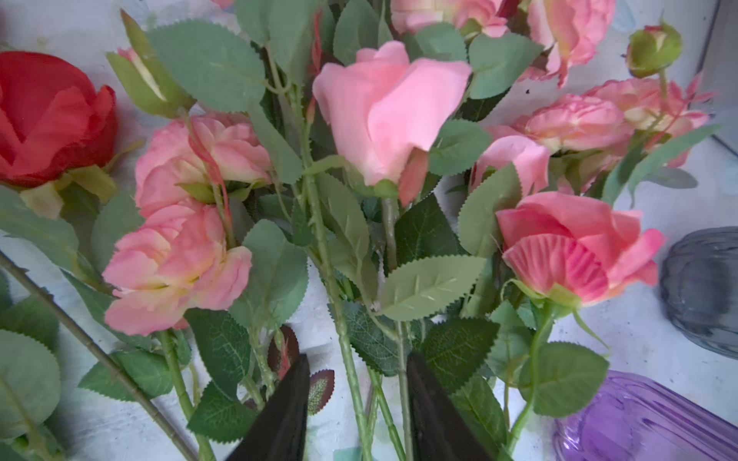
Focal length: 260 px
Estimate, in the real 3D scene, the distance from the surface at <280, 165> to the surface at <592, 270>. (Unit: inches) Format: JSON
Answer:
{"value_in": 6.1}
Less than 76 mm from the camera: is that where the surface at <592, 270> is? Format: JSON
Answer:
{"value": false}
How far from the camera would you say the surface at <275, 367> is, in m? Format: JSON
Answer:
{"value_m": 0.153}
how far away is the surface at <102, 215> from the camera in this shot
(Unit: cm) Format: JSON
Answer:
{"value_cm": 13.5}
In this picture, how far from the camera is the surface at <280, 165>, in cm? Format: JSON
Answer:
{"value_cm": 11.8}
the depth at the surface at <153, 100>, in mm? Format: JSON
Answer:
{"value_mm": 116}
